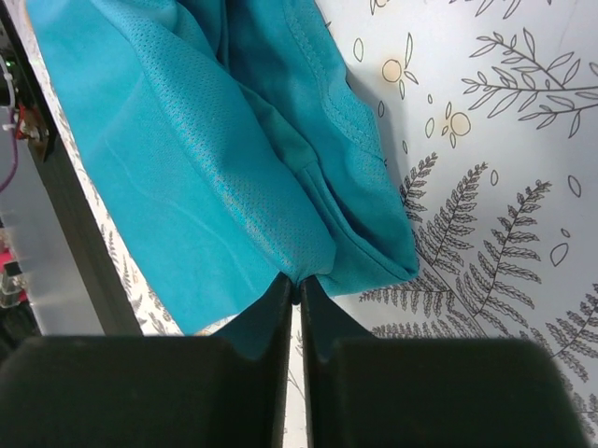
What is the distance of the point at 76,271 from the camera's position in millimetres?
484

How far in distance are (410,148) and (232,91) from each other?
72 millimetres

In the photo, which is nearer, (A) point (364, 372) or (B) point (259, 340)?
(A) point (364, 372)

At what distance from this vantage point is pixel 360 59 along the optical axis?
0.485 ft

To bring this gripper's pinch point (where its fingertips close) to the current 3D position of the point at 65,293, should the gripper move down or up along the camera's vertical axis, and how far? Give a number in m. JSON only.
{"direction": "down", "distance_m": 0.080}

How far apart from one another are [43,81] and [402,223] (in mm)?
434

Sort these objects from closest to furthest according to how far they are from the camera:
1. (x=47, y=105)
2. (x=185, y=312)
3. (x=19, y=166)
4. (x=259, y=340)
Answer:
(x=259, y=340) → (x=185, y=312) → (x=47, y=105) → (x=19, y=166)

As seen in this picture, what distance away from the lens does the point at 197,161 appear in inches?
5.07

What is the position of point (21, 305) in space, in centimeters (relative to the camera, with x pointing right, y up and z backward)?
(-74.7, -20.9, -97.6)

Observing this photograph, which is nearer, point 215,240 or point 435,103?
point 435,103

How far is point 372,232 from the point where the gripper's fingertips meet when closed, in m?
0.036

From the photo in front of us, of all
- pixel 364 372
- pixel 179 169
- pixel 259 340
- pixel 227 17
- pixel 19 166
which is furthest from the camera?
pixel 19 166

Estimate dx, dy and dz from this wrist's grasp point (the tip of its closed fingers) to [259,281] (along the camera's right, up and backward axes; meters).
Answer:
(-0.020, -0.009, -0.048)

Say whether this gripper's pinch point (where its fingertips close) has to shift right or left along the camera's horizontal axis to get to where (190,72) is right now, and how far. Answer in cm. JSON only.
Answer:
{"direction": "left", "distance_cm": 3.7}

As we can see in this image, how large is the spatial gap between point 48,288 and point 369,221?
0.669m

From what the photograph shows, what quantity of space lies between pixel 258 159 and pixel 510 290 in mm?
104

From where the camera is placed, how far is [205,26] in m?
0.159

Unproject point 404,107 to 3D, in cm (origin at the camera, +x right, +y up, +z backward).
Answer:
(4.0, 4.6, -14.1)

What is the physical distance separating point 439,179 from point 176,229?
15.7cm

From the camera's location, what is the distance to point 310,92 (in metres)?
0.159

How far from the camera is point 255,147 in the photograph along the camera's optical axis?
5.64 inches

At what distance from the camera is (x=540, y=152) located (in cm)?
11.5

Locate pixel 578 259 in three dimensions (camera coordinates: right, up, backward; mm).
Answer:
(89, -10, -115)

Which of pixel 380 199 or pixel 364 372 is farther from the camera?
pixel 380 199

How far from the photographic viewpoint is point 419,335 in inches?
6.31

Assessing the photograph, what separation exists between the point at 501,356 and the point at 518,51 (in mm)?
115

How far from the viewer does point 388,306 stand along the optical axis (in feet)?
0.549
